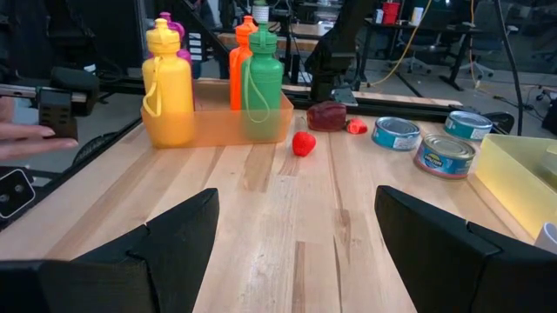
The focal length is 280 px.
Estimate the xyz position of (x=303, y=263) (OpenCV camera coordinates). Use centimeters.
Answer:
(2.7, 11.4, 29.4)

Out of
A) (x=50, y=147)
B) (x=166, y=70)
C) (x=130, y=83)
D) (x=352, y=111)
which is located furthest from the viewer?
(x=130, y=83)

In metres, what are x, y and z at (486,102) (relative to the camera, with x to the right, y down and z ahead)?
(2.484, -0.612, 3.336)

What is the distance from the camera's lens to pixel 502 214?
1.244ft

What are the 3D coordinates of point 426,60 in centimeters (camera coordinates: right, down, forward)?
(233.4, -145.6, 439.1)

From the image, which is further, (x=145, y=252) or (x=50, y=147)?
(x=50, y=147)

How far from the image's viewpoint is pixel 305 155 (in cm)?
48.2

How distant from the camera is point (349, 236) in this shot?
1.086 ft

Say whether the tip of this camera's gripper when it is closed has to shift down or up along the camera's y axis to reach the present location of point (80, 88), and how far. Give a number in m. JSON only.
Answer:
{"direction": "up", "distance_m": 0.097}

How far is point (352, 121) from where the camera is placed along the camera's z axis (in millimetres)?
585

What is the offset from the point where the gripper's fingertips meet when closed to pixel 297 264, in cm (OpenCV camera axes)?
(1.0, 9.6, 18.2)

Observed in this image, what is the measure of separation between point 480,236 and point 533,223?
15.32 inches

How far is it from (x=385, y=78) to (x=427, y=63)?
1.399m

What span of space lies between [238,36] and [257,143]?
0.194 metres

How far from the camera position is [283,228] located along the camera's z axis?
1.102 ft

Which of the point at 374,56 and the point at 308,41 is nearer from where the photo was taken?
the point at 308,41

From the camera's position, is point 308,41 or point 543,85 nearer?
point 308,41

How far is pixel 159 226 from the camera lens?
0.073 m

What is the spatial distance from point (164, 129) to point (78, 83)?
0.448 feet

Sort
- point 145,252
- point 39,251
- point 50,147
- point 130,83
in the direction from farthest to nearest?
point 130,83
point 50,147
point 39,251
point 145,252

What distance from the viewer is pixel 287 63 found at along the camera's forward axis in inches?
62.86

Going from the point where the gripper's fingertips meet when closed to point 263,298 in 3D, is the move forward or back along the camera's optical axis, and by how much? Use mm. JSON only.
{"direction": "forward", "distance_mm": 148}

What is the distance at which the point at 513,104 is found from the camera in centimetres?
332.1

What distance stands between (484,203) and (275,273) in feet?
1.055

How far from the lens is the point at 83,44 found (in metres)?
0.653

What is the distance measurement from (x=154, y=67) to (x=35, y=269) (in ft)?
1.418

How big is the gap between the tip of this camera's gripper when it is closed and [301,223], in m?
0.244
